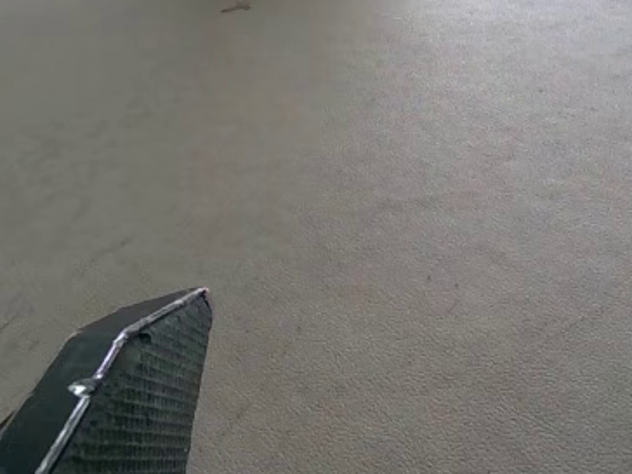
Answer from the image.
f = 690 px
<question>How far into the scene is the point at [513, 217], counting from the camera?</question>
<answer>0.124m</answer>
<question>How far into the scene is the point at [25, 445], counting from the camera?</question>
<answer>0.065m</answer>
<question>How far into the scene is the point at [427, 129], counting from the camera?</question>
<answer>0.146m</answer>
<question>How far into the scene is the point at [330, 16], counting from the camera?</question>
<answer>0.189m</answer>
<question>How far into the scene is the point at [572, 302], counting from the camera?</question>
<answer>0.108m</answer>
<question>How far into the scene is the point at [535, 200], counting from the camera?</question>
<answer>0.126m</answer>
